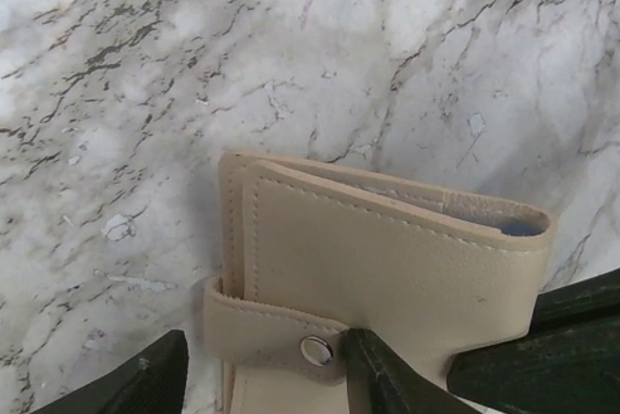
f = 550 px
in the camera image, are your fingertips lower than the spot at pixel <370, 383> No
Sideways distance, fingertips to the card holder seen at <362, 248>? Right 0.024 meters
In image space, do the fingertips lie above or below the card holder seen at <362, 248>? Below
